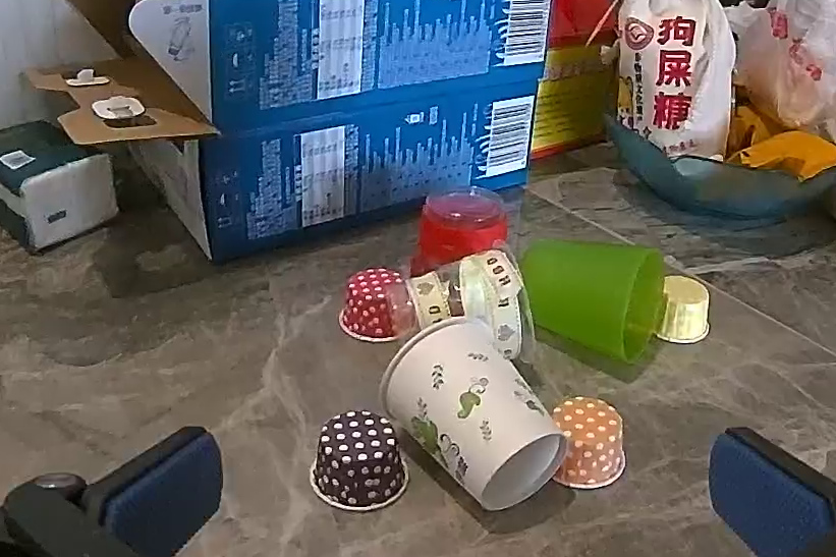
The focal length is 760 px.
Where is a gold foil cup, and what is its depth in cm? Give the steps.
Pixel: (685, 307)
Endpoints: (680, 344), (691, 277)
Apparent span = √((691 − 680)² + (344 − 277)²) = 68 px
Physical span ≈ 4.7 cm
Distance from the camera = focal length × physical span / apparent span = 760 × 4.7 / 68 = 52.5 cm
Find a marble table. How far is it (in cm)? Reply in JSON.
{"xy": [58, 331], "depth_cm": 46.2}
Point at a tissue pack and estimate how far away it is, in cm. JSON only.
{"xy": [41, 183], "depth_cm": 52.4}
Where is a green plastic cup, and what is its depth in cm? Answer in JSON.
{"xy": [591, 298], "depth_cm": 45.4}
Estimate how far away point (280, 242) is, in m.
0.573
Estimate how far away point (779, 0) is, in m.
0.598
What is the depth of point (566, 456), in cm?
37.8
